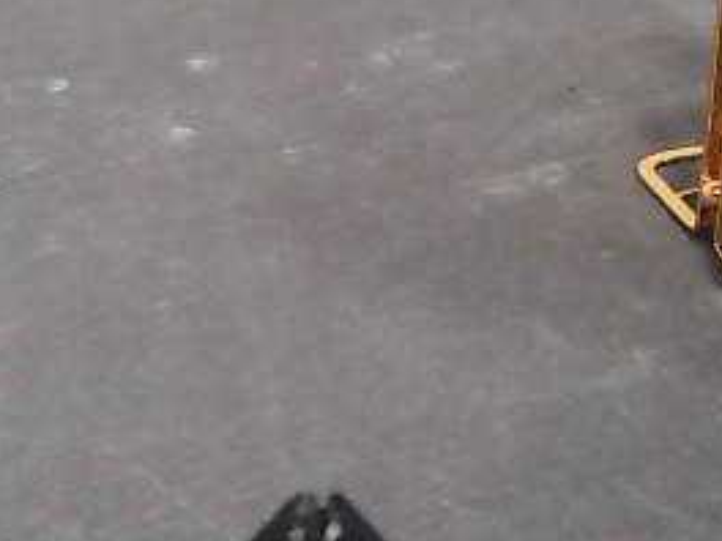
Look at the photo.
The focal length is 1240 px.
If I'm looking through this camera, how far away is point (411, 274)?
396 mm

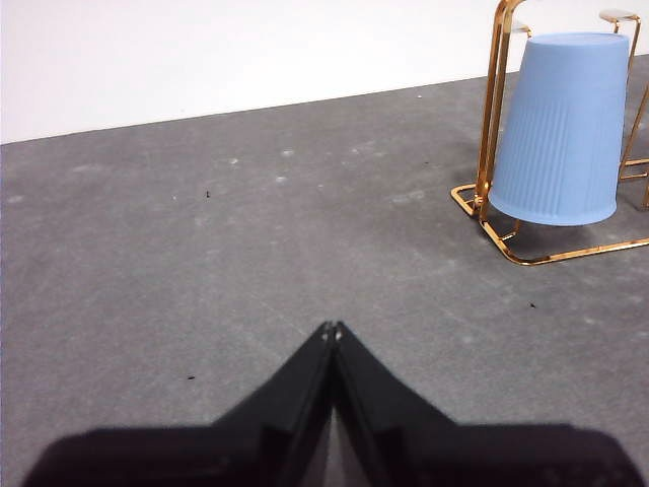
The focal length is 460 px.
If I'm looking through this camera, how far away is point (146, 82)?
649 mm

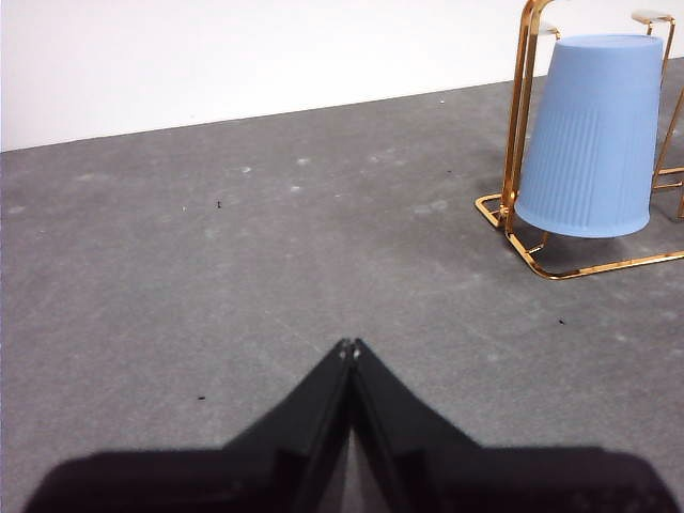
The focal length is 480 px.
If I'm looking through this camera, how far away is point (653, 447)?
228 mm

